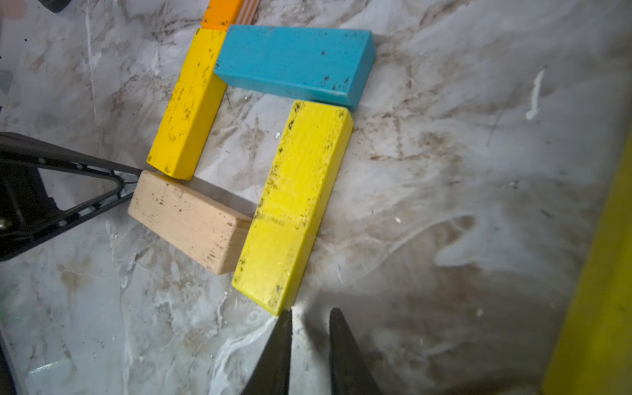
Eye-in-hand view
whats closer to the camera the spot at pixel (114, 54) or the spot at pixel (52, 212)
Answer in a sentence.
Answer: It's the spot at pixel (52, 212).
For this image, determine the depth of the spot at pixel (370, 209). In m, please. A rough figure will do. Answer in a sentence.
Answer: The camera is 0.10 m from the spot at pixel (370, 209).
closer one? the spot at pixel (314, 139) / the spot at pixel (235, 43)
Tell me briefly.
Answer: The spot at pixel (314, 139), it seems.
How far away from the viewer does the spot at pixel (263, 265) sit? In m, please. A rough figure will do. Answer in a sentence.
Answer: The spot at pixel (263, 265) sits about 0.10 m away.
Estimate how far from the lens the spot at pixel (489, 129) is. In m, please. A rough figure will do. Tell me briefly.
Answer: Approximately 0.09 m.
